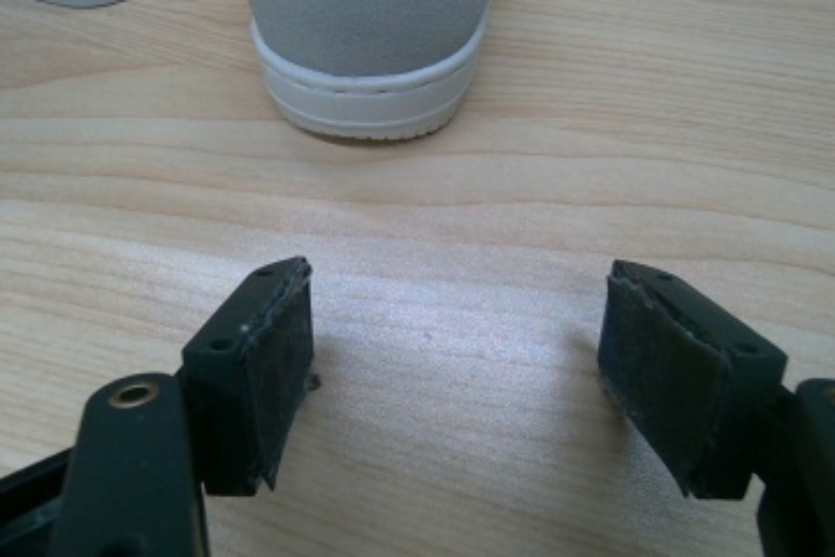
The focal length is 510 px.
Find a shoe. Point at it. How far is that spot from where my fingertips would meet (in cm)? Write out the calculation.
Where the fingertips would meet: at (456, 307), depth ≈ 11.2 cm
Shoe: at (367, 61), depth ≈ 11.2 cm
Ahead = object depth − fingertip depth = 11.2 − 11.2 = 0.0 cm
Right of the fingertips ≈ -2.0 cm
Down from the fingertips ≈ -5.5 cm
Straight-line distance = √(ahead² + right² + down²) = √(0.0² + (-2.0)² + (-5.5)²) = 5.9 cm
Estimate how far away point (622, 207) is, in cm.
12.6
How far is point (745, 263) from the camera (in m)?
0.119
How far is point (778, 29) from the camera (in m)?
0.161
